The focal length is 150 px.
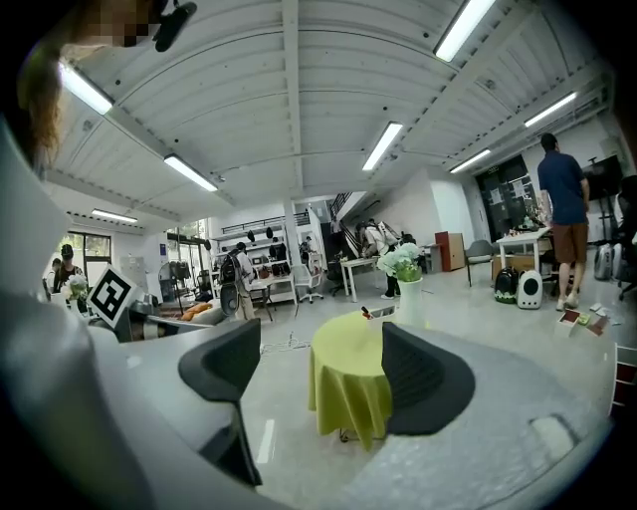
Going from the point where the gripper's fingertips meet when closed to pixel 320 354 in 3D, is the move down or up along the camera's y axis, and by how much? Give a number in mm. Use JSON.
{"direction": "down", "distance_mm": 332}

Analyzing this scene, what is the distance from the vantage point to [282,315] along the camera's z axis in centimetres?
264.5

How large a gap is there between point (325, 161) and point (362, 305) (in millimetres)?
2860

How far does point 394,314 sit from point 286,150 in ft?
9.030

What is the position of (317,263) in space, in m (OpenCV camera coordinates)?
(-0.064, 0.550, 5.760)

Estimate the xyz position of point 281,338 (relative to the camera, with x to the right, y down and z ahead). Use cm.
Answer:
(-50.0, 118.8, 180.8)

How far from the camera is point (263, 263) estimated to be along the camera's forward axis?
10.521 ft

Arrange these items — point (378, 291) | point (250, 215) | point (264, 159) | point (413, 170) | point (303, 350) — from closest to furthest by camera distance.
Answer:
1. point (303, 350)
2. point (264, 159)
3. point (378, 291)
4. point (413, 170)
5. point (250, 215)

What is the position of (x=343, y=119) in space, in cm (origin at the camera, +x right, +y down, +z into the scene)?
(36.4, -187.8, 176.0)

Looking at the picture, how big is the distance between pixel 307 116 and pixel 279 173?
4.886 ft

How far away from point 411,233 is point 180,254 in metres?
9.208

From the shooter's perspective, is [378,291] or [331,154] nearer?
[331,154]

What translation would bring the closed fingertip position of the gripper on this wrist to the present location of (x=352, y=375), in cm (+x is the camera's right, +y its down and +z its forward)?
(10.6, 31.4, 25.2)

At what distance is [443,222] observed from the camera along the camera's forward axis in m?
3.124

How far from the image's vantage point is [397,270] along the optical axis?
427 millimetres

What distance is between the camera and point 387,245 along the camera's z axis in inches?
91.79

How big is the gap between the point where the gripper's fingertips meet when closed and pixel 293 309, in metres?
3.081

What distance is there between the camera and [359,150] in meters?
2.561

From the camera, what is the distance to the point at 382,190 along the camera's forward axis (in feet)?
15.073

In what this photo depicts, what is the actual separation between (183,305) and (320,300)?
11.714ft

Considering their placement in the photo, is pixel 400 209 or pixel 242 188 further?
pixel 400 209

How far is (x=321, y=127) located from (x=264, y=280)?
2.911 m

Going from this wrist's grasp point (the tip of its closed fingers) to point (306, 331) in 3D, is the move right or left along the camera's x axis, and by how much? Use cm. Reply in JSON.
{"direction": "left", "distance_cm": 16.7}

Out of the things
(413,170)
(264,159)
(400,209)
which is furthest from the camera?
(400,209)

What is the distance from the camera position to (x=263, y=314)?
111.18 inches

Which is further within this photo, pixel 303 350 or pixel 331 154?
pixel 331 154

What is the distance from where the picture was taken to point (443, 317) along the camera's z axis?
1.404 metres
